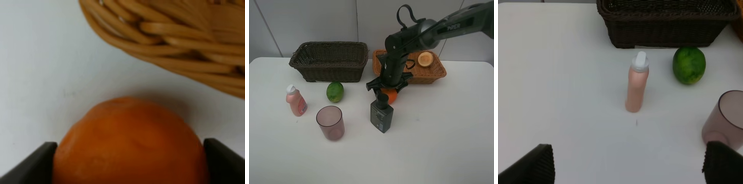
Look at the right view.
| left or right the dark basket near (666, 27) | Right. |
| the pink bottle near (636, 84) camera distance | 37 cm. |
| the green fruit near (689, 65) sideways distance from gripper | Right: 12 cm. |
| the pink bottle near (636, 84) horizontal side vs hand | Right. |
